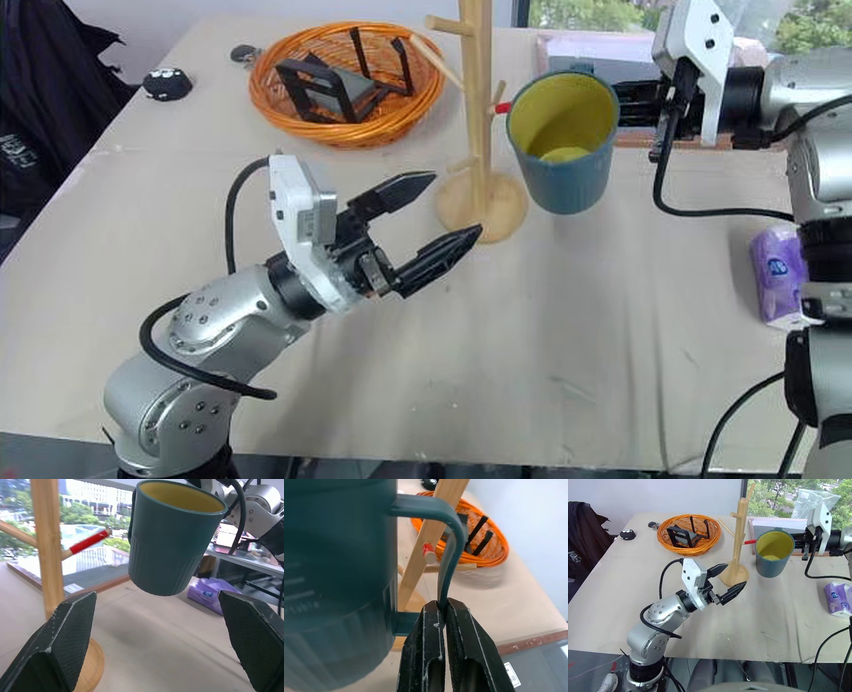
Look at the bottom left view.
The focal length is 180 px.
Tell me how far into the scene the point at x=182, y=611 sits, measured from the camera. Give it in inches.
About 19.0 in from the camera.
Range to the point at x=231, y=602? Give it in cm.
Depth: 8.6 cm.
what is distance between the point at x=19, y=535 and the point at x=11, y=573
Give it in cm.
Just about 45.9 cm.
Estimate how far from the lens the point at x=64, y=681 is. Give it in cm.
It's about 6.2 cm away.
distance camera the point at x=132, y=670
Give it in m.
Close to 0.279 m.
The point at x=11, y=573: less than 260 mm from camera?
Nope
